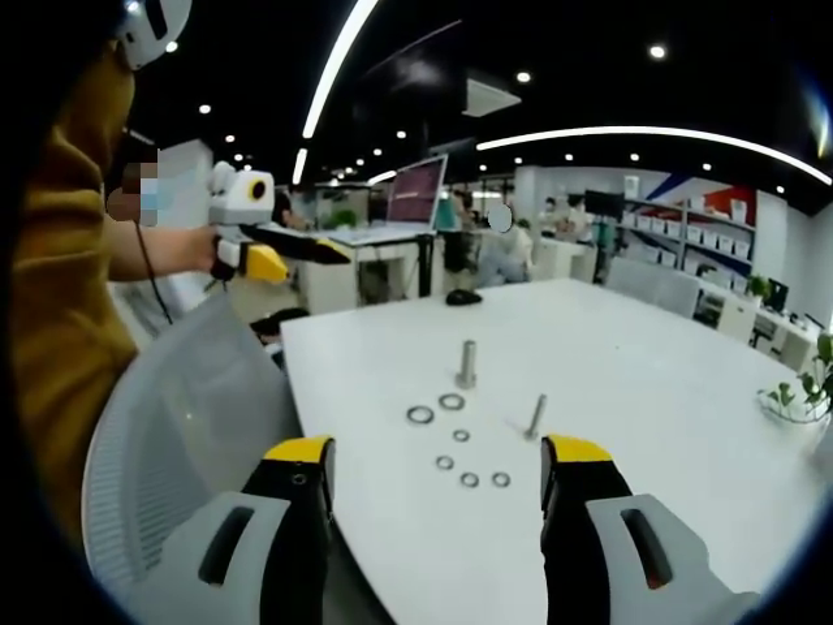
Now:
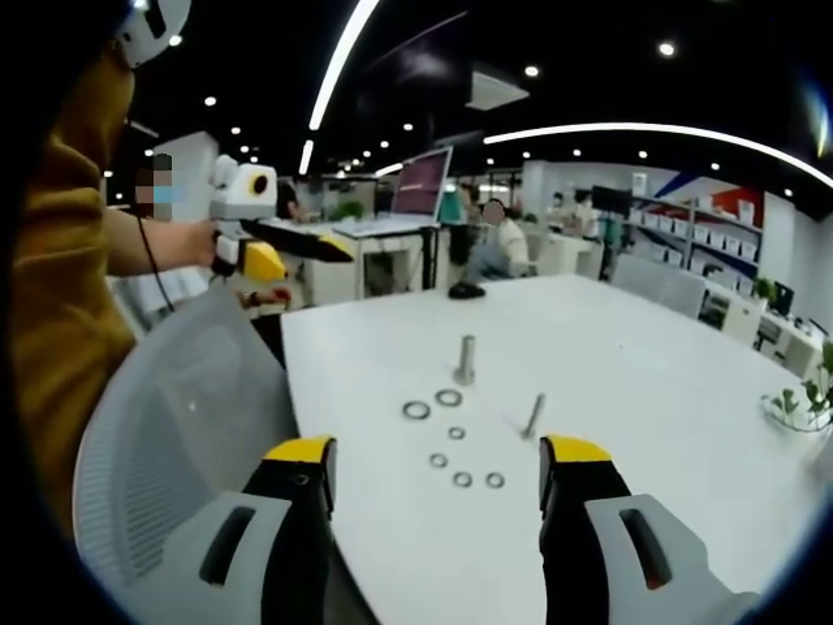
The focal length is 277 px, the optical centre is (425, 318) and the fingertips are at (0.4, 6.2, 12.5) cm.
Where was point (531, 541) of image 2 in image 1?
[532, 540]
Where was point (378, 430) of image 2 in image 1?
[382, 435]
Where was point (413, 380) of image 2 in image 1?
[415, 386]
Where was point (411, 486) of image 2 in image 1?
[417, 488]
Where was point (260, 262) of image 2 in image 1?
[263, 264]
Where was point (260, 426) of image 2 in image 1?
[264, 433]
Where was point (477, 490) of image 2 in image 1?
[483, 490]
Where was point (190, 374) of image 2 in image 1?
[193, 382]
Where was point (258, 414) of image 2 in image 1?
[260, 421]
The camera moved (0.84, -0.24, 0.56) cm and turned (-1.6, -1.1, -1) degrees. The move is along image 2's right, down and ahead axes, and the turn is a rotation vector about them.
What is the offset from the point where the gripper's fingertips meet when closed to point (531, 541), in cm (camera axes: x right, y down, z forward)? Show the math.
In image 1: (532, 540)
Lens distortion: too large to triangulate
Estimated depth ≈ 16.0 cm
Right of the camera ≈ 8.7 cm
Down from the camera ≈ 18.4 cm
Offset = (right, down, depth) - fingertips = (8.7, 18.4, 16.0) - (0.4, 6.2, 12.5) = (8.3, 12.2, 3.5) cm
If I closed now, would that point be between the fingertips? no
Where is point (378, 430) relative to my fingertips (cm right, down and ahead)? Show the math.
In image 1: (382, 435)
Lens distortion: small
Corrected for the turn = (382, 435) rotated by (1.6, 1.1, 1) degrees = (386, 425)
Shift in x = 386 - 378 = 8 px, too small to triangulate
Estimated depth ≈ 28.9 cm
Right of the camera ≈ -5.3 cm
Down from the camera ≈ 12.5 cm
Offset = (right, down, depth) - fingertips = (-5.3, 12.5, 28.9) - (0.4, 6.2, 12.5) = (-5.7, 6.3, 16.4) cm
If I closed now, would that point be between the fingertips? no
